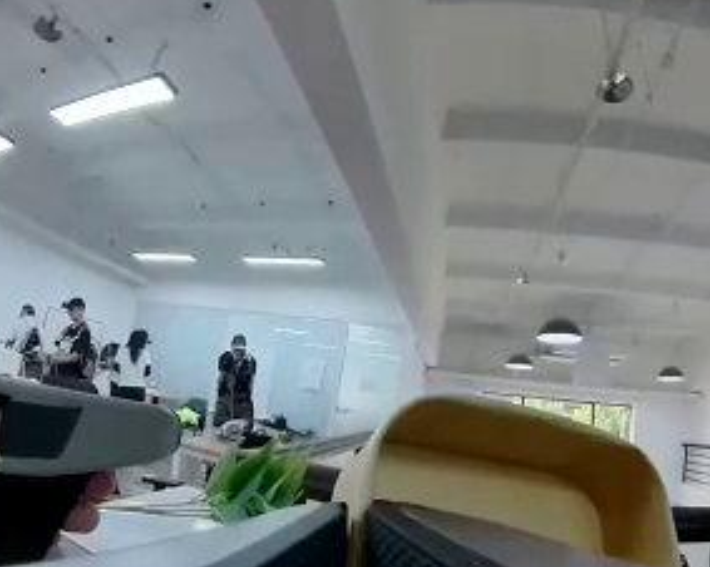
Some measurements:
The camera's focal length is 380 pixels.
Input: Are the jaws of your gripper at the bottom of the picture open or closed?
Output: They look closed, or very nearly so.
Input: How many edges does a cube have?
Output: A cube has 12 edges.
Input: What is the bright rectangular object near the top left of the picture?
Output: A ceiling light
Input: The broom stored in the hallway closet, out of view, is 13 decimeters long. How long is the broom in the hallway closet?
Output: The broom is 13 decimeters long.
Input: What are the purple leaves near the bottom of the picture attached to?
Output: The leaves are green, not purple.
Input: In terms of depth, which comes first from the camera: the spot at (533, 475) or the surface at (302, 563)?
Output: the surface at (302, 563)
